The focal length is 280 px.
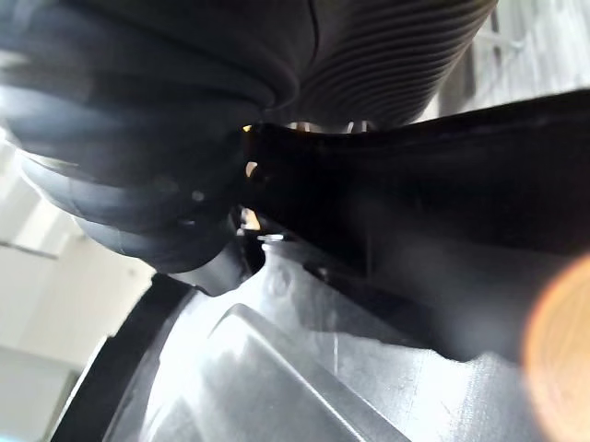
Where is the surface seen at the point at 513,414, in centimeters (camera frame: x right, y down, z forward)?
(7.4, 6.0, 9.2)

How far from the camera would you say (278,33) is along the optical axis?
64 mm

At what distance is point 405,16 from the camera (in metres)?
0.06

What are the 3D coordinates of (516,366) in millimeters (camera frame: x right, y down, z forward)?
(70, 41, 86)

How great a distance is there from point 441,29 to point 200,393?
0.16 m

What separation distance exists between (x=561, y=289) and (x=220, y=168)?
0.10 metres

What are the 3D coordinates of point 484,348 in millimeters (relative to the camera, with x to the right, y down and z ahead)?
(68, 39, 96)

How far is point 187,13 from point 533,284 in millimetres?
112

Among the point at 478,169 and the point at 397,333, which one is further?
the point at 397,333

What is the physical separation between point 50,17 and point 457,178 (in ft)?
0.28

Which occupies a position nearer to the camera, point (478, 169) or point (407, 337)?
point (478, 169)

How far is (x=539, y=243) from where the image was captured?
78 millimetres

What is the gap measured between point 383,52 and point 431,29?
0.01 m

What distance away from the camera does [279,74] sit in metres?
0.07

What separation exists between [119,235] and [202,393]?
92 mm

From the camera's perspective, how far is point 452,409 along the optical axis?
0.10 meters

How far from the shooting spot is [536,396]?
3.29 inches

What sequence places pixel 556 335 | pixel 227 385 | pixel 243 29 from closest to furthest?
pixel 243 29
pixel 556 335
pixel 227 385

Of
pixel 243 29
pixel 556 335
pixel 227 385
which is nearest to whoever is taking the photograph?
pixel 243 29

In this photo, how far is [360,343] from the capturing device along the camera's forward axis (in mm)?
118

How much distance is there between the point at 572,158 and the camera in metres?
0.07

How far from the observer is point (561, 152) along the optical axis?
6.9 cm

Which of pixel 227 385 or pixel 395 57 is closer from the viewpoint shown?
pixel 395 57
